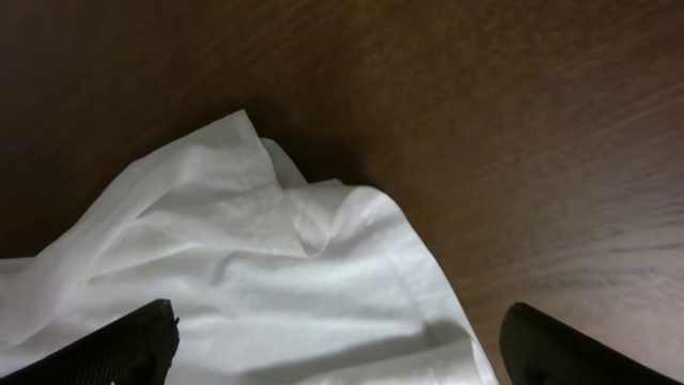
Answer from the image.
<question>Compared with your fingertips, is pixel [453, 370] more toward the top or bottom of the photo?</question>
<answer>bottom</answer>
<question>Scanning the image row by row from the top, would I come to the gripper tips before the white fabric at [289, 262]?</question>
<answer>no</answer>
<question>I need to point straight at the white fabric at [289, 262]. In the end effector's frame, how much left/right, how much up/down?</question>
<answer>2.8 cm to the left, then 4.6 cm down</answer>
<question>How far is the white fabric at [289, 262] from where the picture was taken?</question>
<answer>19.4 cm</answer>
